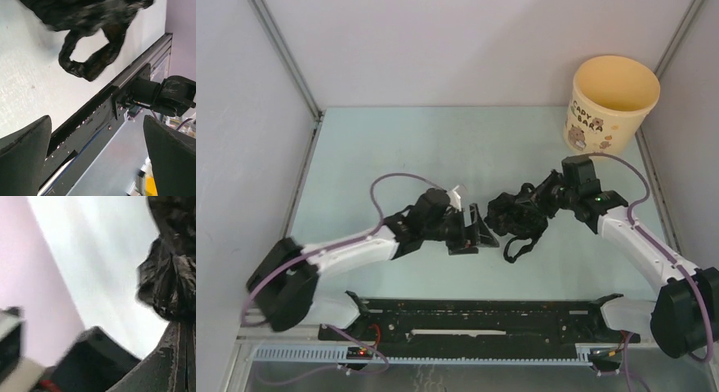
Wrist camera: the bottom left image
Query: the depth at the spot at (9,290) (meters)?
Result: 0.844 m.
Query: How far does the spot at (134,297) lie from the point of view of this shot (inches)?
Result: 22.1 in.
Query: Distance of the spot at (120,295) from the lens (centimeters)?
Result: 60.3 cm.
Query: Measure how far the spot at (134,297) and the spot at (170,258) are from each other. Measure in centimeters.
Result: 42.7 cm.
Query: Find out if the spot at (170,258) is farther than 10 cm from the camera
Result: Yep.
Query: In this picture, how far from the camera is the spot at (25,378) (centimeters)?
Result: 29.0 cm.
